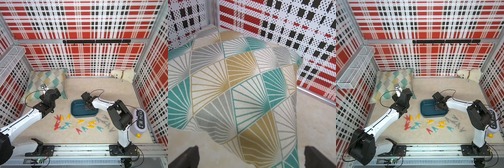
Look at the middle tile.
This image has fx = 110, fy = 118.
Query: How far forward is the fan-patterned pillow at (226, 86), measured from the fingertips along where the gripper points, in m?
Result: ~0.125 m
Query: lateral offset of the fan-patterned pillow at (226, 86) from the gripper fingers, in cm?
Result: 4.3 cm left
